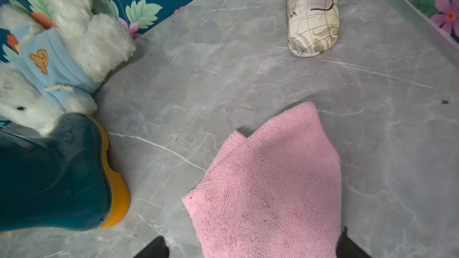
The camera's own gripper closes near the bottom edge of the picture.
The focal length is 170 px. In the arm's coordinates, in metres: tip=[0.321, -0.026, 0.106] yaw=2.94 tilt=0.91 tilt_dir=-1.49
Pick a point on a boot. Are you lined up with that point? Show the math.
Boot: at (60, 187)
Where the gripper would land if lowered vertically: (272, 237)
Gap right in the image ≈ -0.239 m
Gap up in the image ≈ 0.046 m
Image right, in the arm's axes = (cos(yaw), sin(yaw)) = (cos(2.94), sin(2.94)) = (-0.980, 0.200)
Image up, in the arm's axes = (-sin(yaw), cos(yaw)) = (-0.200, -0.980)
Move = gap right * image right + gap up * image up = -0.239 * (-0.980, 0.200) + 0.046 * (-0.200, -0.980) = (0.225, -0.093) m
Target = tip + move = (0.321, -0.026) + (0.225, -0.093) = (0.546, -0.119) m
Distance to move = sqrt(0.225^2 + (-0.093)^2) = 0.243 m
Lined up (within 0.02 m)? 0.243 >= 0.02, so no
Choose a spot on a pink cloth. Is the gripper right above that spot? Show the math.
Pink cloth: at (262, 205)
Where the gripper would land if lowered vertically: (272, 237)
Gap right in the image ≈ -0.006 m
Gap up in the image ≈ 0.026 m
Image right, in the arm's axes = (cos(yaw), sin(yaw)) = (cos(2.94), sin(2.94)) = (-0.980, 0.200)
Image up, in the arm's axes = (-sin(yaw), cos(yaw)) = (-0.200, -0.980)
Move = gap right * image right + gap up * image up = -0.006 * (-0.980, 0.200) + 0.026 * (-0.200, -0.980) = (0.001, -0.027) m
Target = tip + move = (0.321, -0.026) + (0.001, -0.027) = (0.322, -0.053) m
Distance to move = sqrt(0.001^2 + (-0.027)^2) = 0.027 m
Lined up (within 0.02 m)? 0.027 >= 0.02, so no
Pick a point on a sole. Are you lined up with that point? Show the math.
Sole: at (119, 190)
Where the gripper would land if lowered vertically: (272, 237)
Gap right in the image ≈ -0.223 m
Gap up in the image ≈ 0.051 m
Image right, in the arm's axes = (cos(yaw), sin(yaw)) = (cos(2.94), sin(2.94)) = (-0.980, 0.200)
Image up, in the arm's axes = (-sin(yaw), cos(yaw)) = (-0.200, -0.980)
Move = gap right * image right + gap up * image up = -0.223 * (-0.980, 0.200) + 0.051 * (-0.200, -0.980) = (0.208, -0.095) m
Target = tip + move = (0.321, -0.026) + (0.208, -0.095) = (0.529, -0.121) m
Distance to move = sqrt(0.208^2 + (-0.095)^2) = 0.229 m
Lined up (within 0.02 m)? 0.229 >= 0.02, so no
